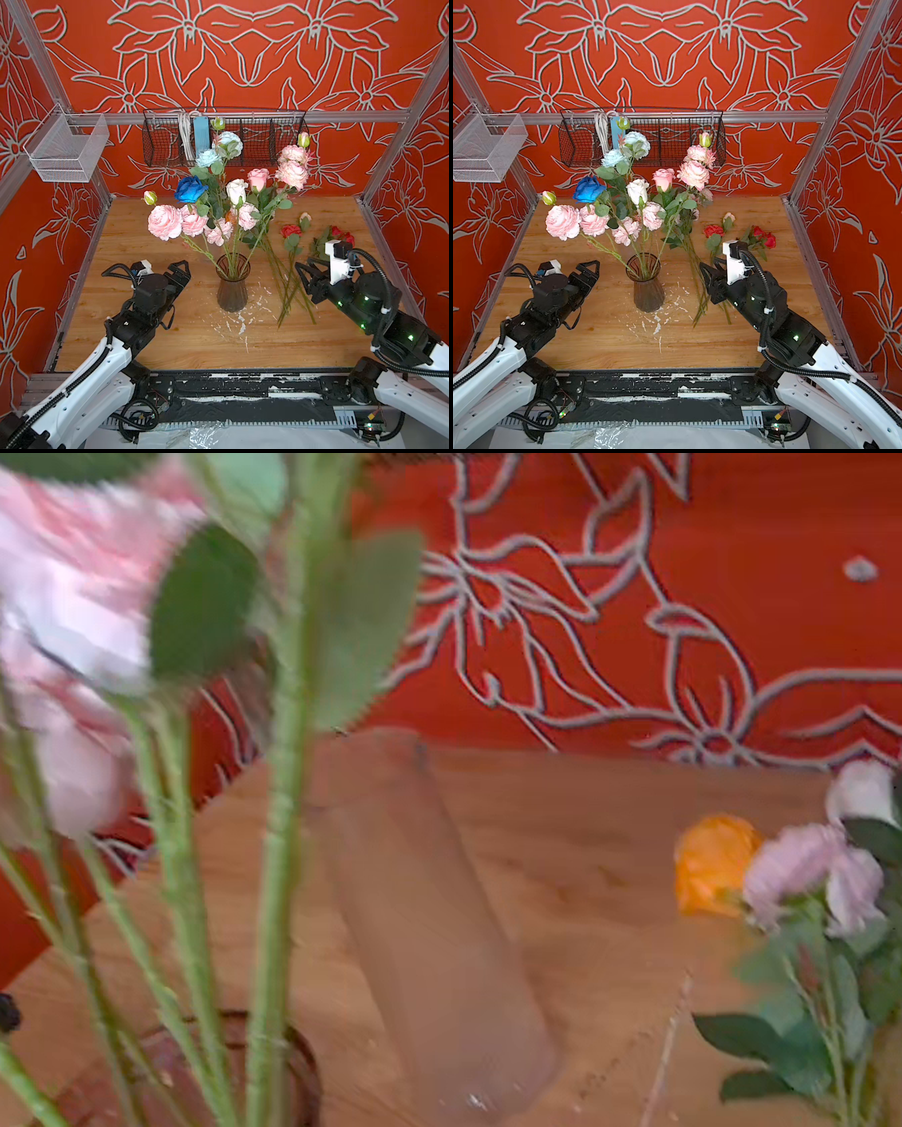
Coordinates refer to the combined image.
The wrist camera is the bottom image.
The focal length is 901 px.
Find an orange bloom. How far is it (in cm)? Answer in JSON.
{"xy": [716, 861], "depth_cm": 55.1}
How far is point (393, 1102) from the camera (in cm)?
53.3
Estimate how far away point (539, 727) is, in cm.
81.1
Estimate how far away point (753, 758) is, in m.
0.719
